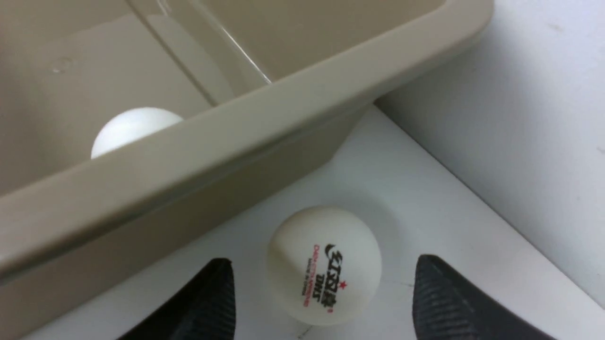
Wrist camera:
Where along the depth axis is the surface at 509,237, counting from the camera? Approximately 0.183 m.
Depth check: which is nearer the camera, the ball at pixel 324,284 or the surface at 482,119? The ball at pixel 324,284 is nearer.
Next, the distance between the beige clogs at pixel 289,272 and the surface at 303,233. I can't see the beige clogs here.
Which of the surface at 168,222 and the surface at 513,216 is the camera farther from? I'd go with the surface at 513,216.
